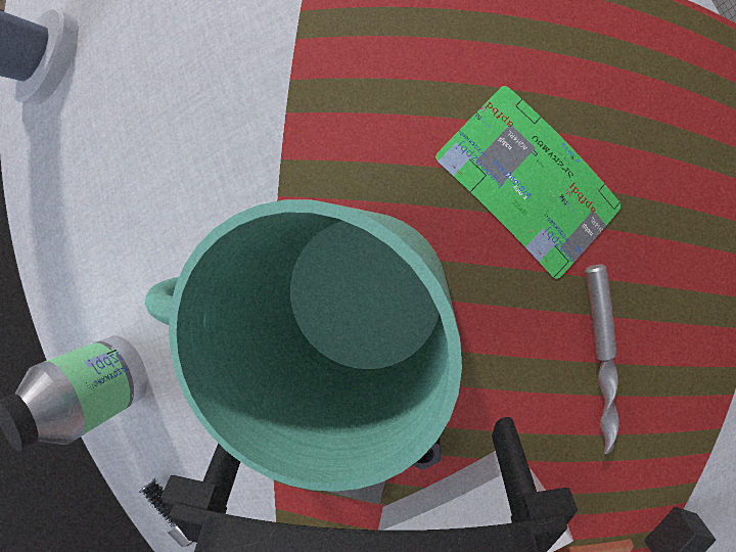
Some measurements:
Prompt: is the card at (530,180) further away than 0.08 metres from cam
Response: yes

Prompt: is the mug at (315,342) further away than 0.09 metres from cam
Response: yes

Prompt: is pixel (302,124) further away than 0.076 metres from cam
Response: yes

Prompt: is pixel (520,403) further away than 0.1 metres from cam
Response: yes

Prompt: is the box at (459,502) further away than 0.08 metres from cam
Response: yes

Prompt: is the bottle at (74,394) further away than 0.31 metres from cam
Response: no

